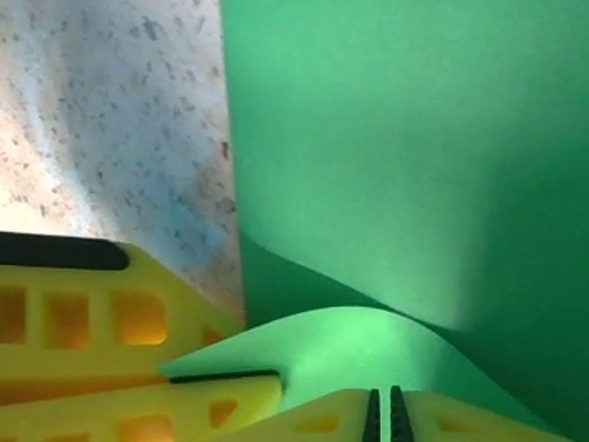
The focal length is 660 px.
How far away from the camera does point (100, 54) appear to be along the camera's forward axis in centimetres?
15.0

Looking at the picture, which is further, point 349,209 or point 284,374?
point 284,374

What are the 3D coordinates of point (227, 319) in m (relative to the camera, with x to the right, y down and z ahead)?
(-0.013, 0.019, 0.132)

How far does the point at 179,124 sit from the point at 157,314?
38 millimetres

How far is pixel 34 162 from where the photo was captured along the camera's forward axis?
0.201m

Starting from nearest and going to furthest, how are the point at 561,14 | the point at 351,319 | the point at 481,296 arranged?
the point at 561,14
the point at 481,296
the point at 351,319

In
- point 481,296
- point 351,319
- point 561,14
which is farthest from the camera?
point 351,319

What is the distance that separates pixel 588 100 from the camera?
7.0 centimetres

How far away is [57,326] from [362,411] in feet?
0.212

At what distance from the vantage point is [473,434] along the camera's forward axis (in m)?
0.074

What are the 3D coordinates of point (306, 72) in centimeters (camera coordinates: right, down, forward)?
(0.2, -2.4, 10.3)

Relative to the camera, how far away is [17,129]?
0.202 metres

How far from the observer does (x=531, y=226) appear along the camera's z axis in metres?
0.082

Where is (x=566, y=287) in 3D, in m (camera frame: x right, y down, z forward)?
(0.035, 0.009, 0.081)

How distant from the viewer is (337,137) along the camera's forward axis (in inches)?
4.05

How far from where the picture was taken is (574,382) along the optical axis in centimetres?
8.5

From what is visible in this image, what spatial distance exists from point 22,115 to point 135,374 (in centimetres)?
10.9

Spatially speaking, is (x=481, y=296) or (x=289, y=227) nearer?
(x=481, y=296)

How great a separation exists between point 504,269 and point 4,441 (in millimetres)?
78

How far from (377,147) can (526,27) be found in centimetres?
3.1

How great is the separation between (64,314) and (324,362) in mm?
47

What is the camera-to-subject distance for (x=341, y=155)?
0.104 m

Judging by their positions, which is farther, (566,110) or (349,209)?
(349,209)
